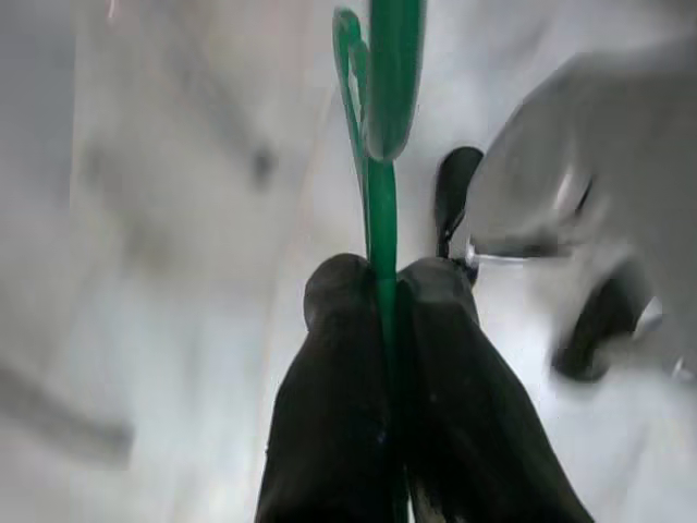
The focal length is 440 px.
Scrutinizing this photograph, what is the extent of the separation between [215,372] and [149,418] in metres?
0.121

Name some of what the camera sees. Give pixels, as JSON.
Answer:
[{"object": "green hanger", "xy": [382, 109]}]

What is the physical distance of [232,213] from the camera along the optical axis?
0.548 m

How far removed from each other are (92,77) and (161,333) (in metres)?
0.332

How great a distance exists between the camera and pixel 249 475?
0.601 meters

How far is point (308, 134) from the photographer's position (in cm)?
53.0

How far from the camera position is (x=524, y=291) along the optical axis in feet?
1.833

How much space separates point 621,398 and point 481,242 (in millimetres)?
376

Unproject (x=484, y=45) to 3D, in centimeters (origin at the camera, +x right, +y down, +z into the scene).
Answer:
(16.1, -26.0, 51.5)

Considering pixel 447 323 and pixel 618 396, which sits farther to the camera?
pixel 618 396

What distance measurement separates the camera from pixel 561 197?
0.695 ft

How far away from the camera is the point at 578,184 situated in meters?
0.200

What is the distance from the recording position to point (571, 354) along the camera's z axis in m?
0.571

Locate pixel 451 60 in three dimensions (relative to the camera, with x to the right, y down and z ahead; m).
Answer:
(0.123, -0.244, 0.518)

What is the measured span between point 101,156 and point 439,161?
1.386 feet

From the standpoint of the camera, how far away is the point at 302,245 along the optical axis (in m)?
0.552
